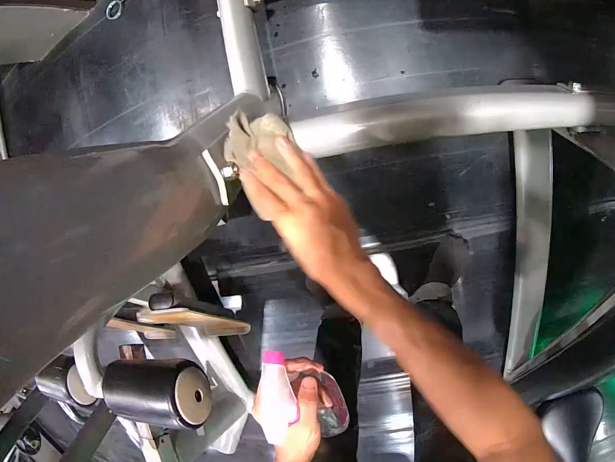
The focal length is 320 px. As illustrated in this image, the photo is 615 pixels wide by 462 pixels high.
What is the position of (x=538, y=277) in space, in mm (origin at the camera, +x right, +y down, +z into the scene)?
(601, 122, 676)

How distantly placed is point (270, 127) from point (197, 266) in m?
0.657

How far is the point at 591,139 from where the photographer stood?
1.023 feet

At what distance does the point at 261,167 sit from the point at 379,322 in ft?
0.653

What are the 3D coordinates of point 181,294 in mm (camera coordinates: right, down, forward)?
(-366, 174, 855)

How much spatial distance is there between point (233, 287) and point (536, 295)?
86.7cm

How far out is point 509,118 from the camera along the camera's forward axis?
0.303m

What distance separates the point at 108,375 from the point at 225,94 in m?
0.660

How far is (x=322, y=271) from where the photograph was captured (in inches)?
12.53

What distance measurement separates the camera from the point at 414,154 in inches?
27.05

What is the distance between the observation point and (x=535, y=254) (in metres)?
0.658

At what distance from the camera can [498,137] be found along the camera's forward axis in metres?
0.631

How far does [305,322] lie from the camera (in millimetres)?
992

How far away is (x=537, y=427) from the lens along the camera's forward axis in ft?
0.629

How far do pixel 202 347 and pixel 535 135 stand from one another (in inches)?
43.46

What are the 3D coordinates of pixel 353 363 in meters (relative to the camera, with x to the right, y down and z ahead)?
(0.099, 0.306, 0.691)

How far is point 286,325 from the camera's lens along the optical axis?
3.276 ft
